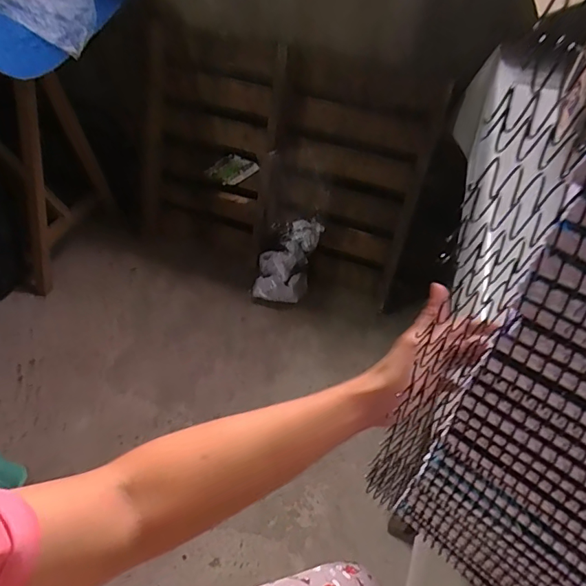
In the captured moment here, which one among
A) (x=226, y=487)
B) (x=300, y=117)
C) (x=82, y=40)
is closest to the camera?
(x=226, y=487)

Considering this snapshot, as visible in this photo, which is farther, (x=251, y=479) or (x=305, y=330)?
(x=305, y=330)

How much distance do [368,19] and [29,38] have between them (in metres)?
0.86

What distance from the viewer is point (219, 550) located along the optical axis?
102.7 cm

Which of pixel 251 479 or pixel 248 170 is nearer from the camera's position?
pixel 251 479

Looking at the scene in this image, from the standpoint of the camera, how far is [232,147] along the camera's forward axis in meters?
1.53

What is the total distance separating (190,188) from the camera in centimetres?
161.7

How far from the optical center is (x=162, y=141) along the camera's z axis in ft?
4.95

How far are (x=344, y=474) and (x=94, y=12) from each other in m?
1.30

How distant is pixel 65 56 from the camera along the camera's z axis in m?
1.08

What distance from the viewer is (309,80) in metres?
1.34

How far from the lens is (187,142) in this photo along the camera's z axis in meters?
1.51

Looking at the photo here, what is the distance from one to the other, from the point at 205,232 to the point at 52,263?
0.53 metres

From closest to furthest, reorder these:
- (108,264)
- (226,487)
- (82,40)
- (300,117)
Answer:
(226,487) → (82,40) → (300,117) → (108,264)

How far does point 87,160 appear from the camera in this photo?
1409 mm

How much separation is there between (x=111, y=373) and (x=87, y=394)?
3.30 inches

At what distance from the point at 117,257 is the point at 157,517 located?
141.0cm

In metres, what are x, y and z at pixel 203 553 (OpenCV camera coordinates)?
(-0.204, 0.592, 1.021)

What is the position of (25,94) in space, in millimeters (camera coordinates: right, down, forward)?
(-652, -483, 1093)

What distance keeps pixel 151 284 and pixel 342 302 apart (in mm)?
658

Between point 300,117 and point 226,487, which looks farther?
point 300,117

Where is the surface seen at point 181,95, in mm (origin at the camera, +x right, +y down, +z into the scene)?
(-356, -627, 1429)

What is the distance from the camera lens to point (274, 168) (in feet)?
4.78
